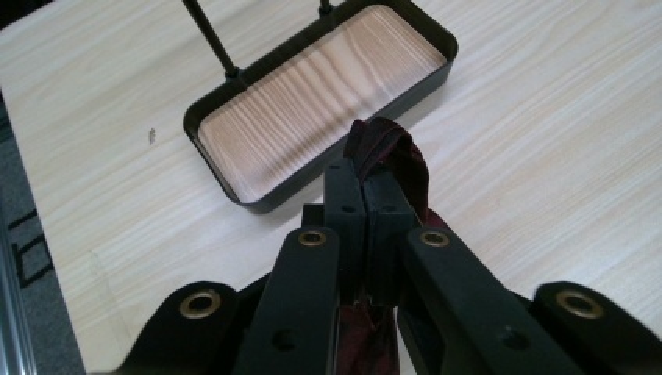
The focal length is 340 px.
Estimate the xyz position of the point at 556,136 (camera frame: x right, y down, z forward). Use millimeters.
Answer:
(165, -37, 246)

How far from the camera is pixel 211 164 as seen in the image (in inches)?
9.74

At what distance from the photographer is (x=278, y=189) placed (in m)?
0.23

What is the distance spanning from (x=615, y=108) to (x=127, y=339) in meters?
0.39

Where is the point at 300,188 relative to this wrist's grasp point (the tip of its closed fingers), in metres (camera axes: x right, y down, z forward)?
(-0.033, -0.002, 0.142)

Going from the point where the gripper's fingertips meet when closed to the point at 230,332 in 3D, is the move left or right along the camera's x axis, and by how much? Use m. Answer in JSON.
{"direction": "left", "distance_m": 0.027}

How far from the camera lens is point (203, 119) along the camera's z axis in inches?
10.78

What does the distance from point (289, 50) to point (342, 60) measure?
1.73 inches

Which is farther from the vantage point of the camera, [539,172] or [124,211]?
[124,211]

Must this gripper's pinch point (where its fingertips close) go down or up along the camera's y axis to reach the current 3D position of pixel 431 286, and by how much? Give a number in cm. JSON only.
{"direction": "down", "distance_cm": 1.7}

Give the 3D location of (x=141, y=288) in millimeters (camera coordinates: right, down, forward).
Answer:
(-140, 74, 249)

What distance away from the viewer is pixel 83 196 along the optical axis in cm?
28.0

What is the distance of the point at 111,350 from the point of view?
23.7 centimetres

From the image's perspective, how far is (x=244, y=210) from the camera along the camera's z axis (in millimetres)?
258

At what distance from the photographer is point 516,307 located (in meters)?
0.06

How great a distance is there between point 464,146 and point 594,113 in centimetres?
9.8

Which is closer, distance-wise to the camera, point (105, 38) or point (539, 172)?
point (539, 172)

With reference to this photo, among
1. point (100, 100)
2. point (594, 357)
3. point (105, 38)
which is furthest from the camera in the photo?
point (105, 38)

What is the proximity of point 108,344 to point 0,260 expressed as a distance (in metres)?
1.08

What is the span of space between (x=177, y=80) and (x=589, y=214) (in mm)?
344

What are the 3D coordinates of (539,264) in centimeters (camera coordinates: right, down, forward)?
(13.7, 5.1, 22.1)

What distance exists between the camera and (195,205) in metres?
0.26

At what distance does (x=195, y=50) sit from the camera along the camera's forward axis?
315 mm

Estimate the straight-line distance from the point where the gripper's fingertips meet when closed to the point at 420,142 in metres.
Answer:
0.16

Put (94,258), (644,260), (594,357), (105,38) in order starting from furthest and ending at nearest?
(105,38) > (94,258) > (644,260) > (594,357)

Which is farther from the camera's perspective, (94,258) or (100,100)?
(100,100)

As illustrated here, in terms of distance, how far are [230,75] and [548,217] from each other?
253 millimetres
